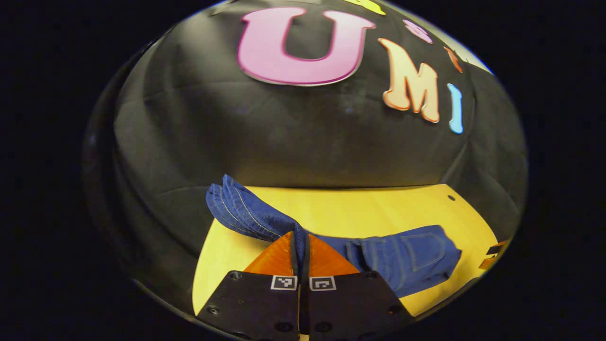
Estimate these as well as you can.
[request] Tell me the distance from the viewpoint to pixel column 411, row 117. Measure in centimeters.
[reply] 32.5
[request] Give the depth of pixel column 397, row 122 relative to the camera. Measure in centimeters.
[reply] 33.5
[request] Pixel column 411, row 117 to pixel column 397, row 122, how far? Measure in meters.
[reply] 0.059
